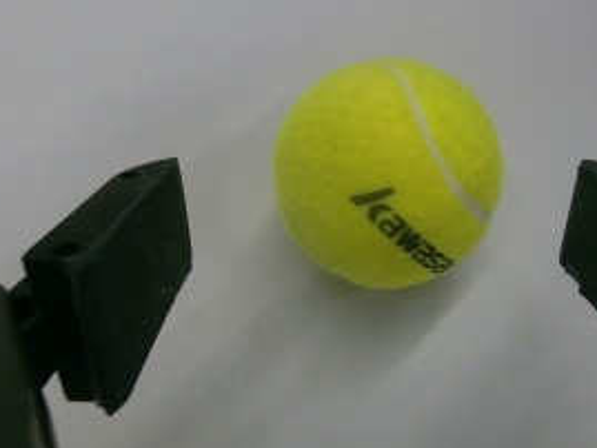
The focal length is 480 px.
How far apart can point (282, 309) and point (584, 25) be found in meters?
0.20

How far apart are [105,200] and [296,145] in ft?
0.17

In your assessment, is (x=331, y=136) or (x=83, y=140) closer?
(x=331, y=136)

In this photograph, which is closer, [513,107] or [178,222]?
[178,222]

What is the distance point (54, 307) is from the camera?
7.3cm

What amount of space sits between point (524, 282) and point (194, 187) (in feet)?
0.40

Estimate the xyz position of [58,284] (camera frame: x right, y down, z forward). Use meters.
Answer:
(-0.034, 0.009, 0.071)

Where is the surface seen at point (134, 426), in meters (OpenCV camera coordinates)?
(-0.046, 0.057, 0.140)

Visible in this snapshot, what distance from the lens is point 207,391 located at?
5.67 inches

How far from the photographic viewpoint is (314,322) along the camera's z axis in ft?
0.50

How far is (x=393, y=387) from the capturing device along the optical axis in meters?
0.14

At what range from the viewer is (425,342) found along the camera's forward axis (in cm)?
15.1

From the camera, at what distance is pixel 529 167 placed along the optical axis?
182 millimetres

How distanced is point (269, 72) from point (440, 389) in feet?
0.45

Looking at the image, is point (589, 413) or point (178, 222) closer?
point (178, 222)

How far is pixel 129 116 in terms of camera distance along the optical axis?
18.9 cm

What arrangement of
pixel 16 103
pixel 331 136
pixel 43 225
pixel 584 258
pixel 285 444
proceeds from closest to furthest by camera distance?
pixel 584 258 → pixel 331 136 → pixel 285 444 → pixel 43 225 → pixel 16 103

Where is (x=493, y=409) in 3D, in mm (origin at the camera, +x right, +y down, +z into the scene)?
(60, 57, 142)

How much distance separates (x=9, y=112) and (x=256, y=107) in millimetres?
90

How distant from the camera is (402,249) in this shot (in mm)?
116

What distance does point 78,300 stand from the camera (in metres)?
0.07

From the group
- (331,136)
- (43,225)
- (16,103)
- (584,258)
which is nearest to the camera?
(584,258)
